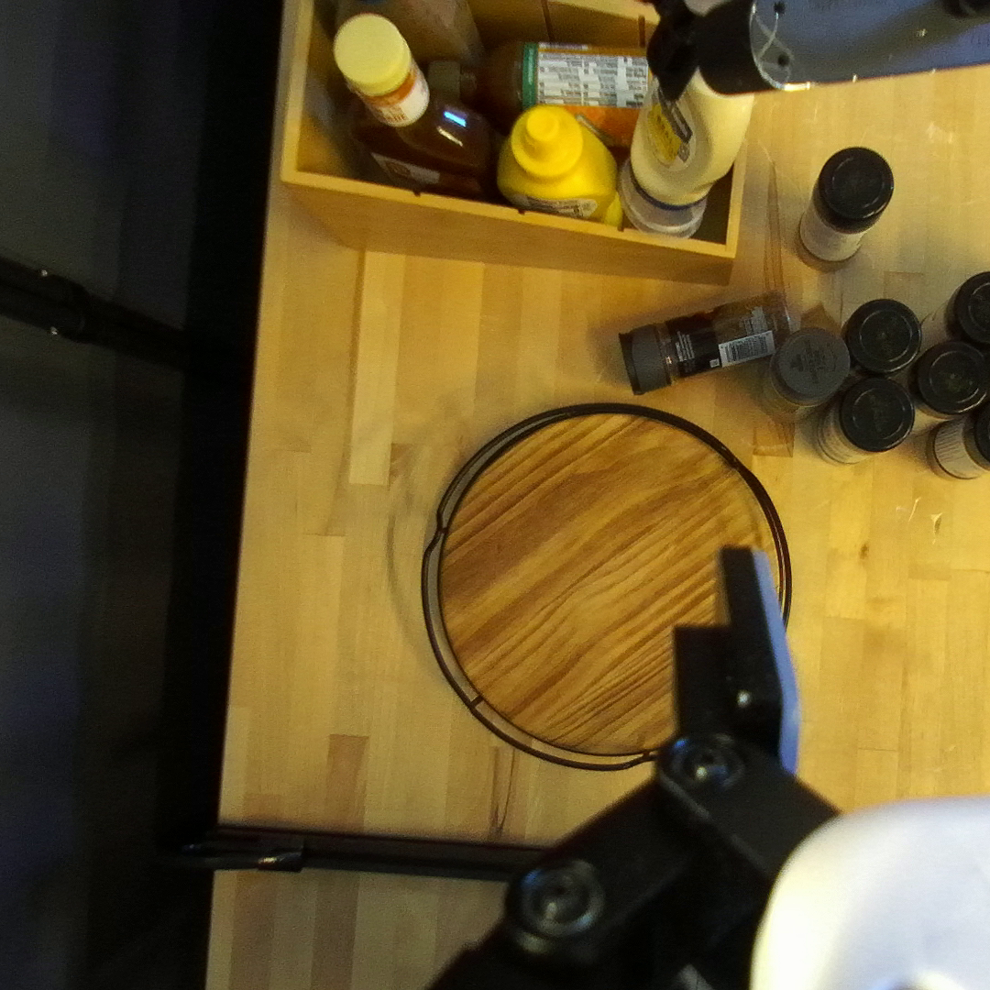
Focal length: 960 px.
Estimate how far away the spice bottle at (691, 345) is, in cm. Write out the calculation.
True span ≈ 11.4 cm
Endpoints: (625, 365), (789, 316)
Span in pixels = √((789 − 625)² + (365 − 316)²) = 171 px
Distance from the camera = focal length × true span / span in pixels = 960 × 11.4 / 171 = 64.0 cm
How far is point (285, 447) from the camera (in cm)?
67.9
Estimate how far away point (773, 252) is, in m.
0.676
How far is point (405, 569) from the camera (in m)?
0.675
